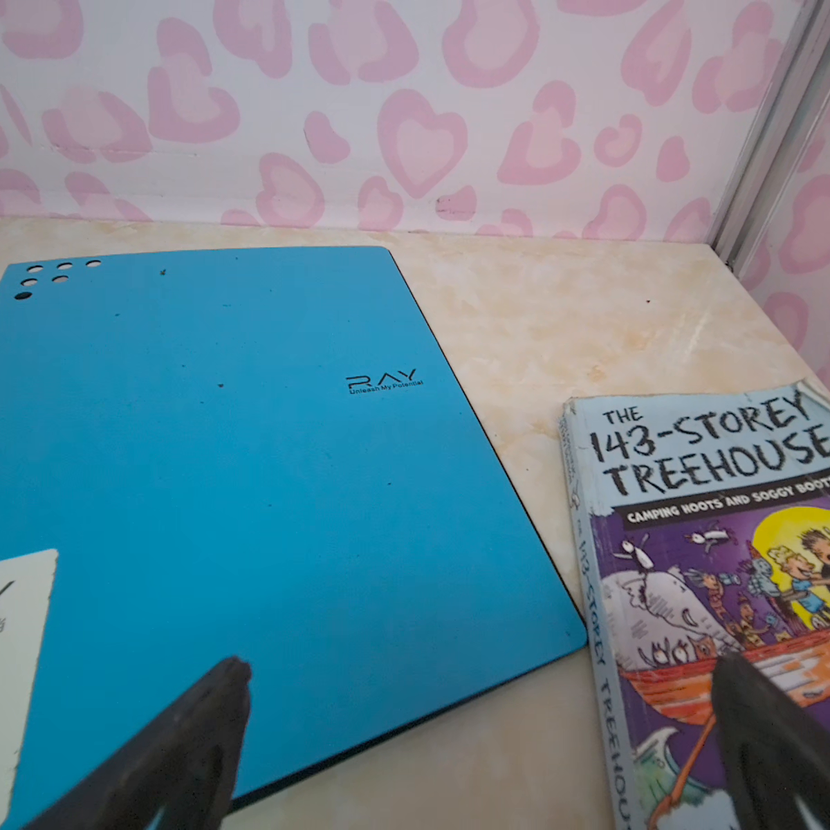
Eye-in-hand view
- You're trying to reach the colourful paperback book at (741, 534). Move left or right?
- Should be right.
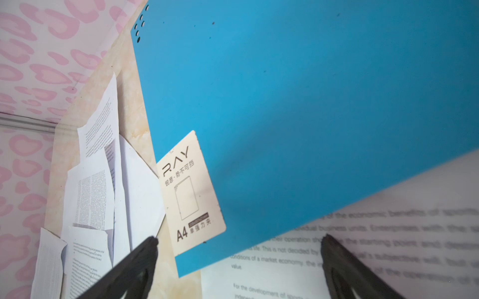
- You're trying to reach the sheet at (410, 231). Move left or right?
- Should be right.
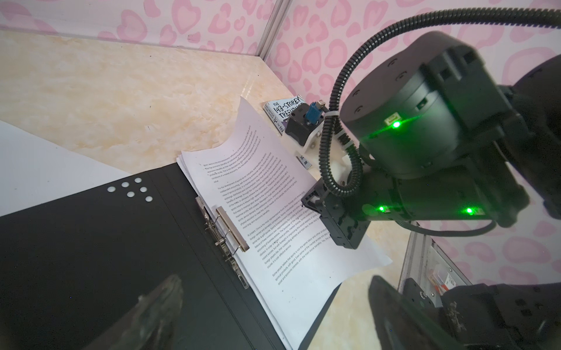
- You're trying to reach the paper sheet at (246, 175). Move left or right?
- Should be left.
